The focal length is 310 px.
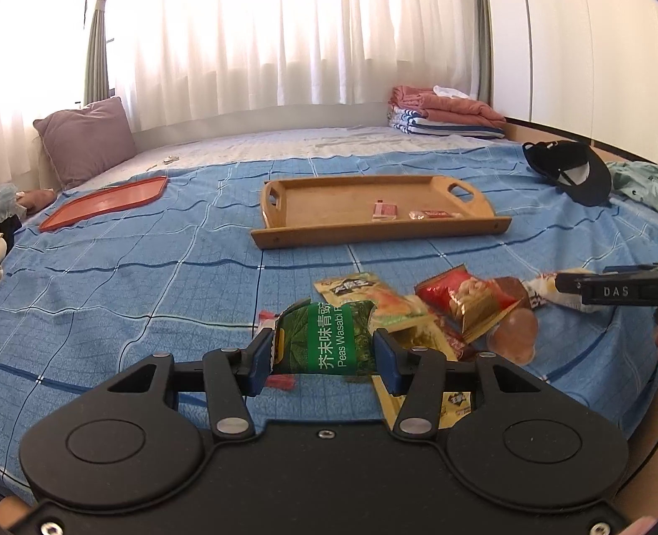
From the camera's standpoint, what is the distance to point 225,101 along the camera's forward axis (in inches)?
57.97

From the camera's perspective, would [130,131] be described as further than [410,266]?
Yes

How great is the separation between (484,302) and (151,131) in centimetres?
186.8

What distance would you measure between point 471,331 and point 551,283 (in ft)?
0.370

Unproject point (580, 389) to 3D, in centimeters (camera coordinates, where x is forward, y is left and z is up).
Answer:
(16.9, -19.5, -9.6)

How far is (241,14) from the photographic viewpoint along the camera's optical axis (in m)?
1.221

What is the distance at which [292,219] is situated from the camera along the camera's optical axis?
17.87 inches

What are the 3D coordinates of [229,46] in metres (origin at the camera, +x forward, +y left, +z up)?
(1.317, 0.538, 1.190)

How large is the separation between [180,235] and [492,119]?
1.564m

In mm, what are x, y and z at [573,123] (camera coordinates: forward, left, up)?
(921, -1053, 608)

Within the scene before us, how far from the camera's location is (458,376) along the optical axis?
0.092 metres

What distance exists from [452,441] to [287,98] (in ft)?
5.779

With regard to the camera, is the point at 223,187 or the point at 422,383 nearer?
the point at 422,383

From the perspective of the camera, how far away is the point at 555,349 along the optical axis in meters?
0.213

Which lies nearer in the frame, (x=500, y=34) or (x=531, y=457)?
(x=531, y=457)

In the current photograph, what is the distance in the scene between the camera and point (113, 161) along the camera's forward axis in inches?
48.41

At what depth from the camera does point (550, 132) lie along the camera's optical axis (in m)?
1.071

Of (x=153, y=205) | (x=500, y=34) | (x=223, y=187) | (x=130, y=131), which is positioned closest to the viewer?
(x=153, y=205)

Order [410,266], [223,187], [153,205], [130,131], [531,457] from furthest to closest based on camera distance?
[130,131], [223,187], [153,205], [410,266], [531,457]

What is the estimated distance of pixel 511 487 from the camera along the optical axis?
1.48 inches

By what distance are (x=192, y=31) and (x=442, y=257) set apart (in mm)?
1770

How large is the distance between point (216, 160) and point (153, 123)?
2.928 ft

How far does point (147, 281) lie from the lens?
320 millimetres
